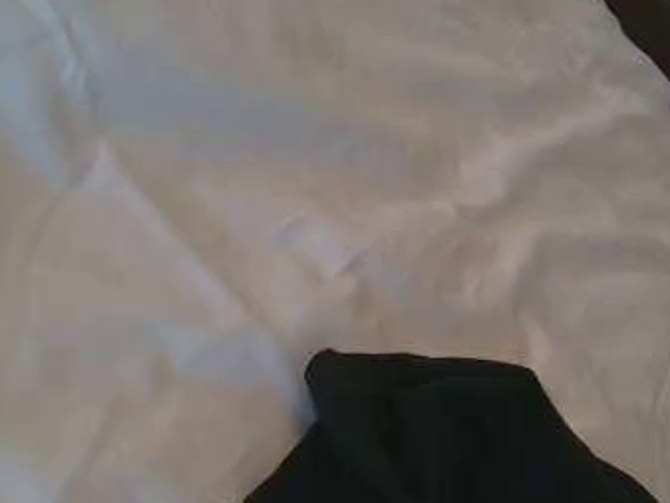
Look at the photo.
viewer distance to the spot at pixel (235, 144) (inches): 13.4
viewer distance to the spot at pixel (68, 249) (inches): 9.9
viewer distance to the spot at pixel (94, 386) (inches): 9.0
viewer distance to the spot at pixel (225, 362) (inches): 10.6
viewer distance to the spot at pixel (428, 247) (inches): 16.0
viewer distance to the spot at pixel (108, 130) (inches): 11.4
